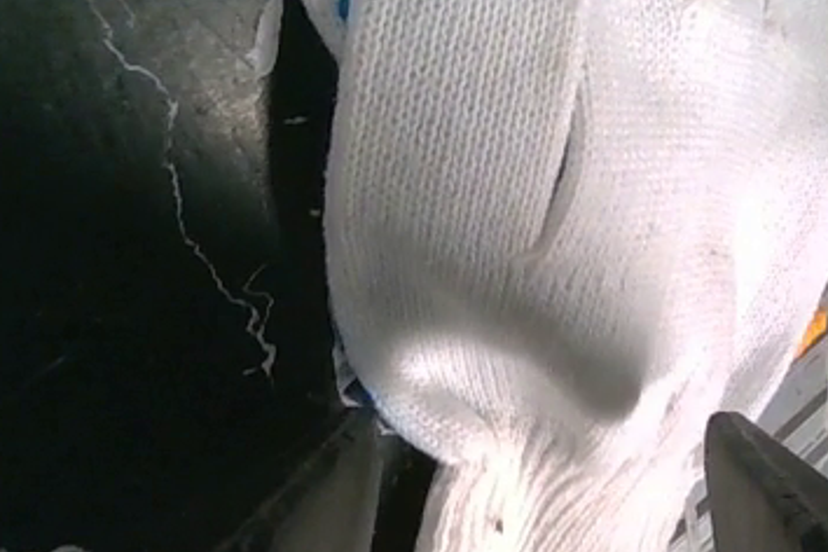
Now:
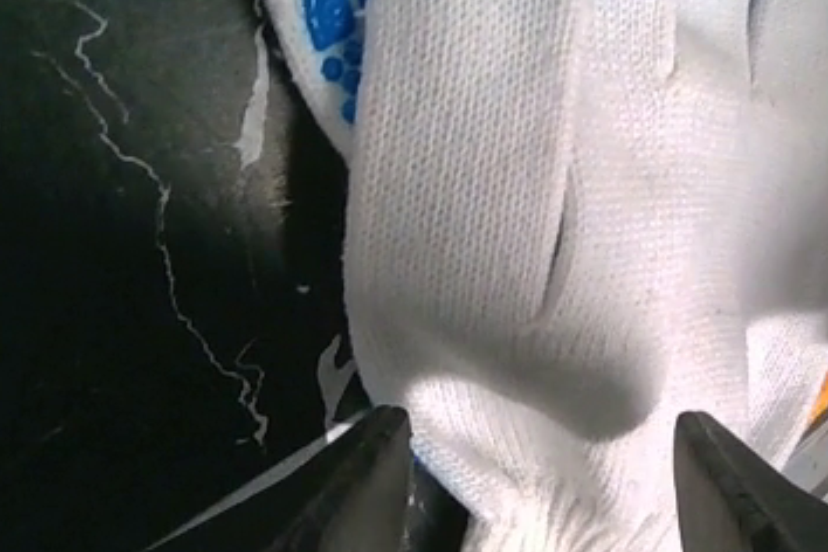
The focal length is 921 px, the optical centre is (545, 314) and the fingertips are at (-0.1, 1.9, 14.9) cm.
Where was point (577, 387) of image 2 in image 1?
[570, 323]
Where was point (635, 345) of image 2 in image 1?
[632, 282]
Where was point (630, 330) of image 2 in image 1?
[628, 266]
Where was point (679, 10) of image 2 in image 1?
out of view
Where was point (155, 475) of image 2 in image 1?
[160, 408]
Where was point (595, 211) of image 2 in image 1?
[603, 135]
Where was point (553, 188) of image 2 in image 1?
[561, 106]
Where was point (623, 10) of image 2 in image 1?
out of view
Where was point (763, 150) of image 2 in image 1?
[771, 85]
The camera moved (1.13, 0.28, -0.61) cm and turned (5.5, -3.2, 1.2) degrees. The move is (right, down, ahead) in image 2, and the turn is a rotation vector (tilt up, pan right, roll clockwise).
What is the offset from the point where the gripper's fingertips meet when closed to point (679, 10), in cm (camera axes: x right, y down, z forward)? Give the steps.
In image 1: out of view, so can't triangulate
Estimated depth ~ 15.5 cm
Right of the camera = (x - centre x) * depth / focal length = (679 - 545) * 15.5 / 921 = 2.3 cm
Down from the camera = (y - centre y) * depth / focal length = (10 - 314) * 15.5 / 921 = -5.1 cm
Offset = (right, down, depth) - fingertips = (2.3, -5.1, 15.5) - (-0.1, 1.9, 14.9) = (2.4, -7.0, 0.6) cm
Between the fingers? no
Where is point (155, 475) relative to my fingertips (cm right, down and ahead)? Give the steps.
In image 1: (160, 408)
Lens distortion: small
Without the rotation = (160, 408) rotated by (-5.5, 3.2, -1.2) degrees = (217, 503)
Shift in x = 217 - 155 = 62 px
Pixels from centre = 217 - 545 = -328 px
Depth = (focal length * move right - pixels from centre * move ahead) / shift = (921 * 1.13 - (-328) * (-0.61)) / 62 = (1040.73 - 200.08) / 62 = 840.65 / 62 = 13.6 cm
Right of the camera = (x - centre x) * depth / focal length = (155 - 545) * 13.6 / 921 = -5.8 cm
Down from the camera = (y - centre y) * depth / focal length = (475 - 314) * 13.6 / 921 = 2.4 cm
Offset = (right, down, depth) - fingertips = (-5.8, 2.4, 13.6) - (-0.1, 1.9, 14.9) = (-5.7, 0.5, -1.3) cm
Between the fingers? no
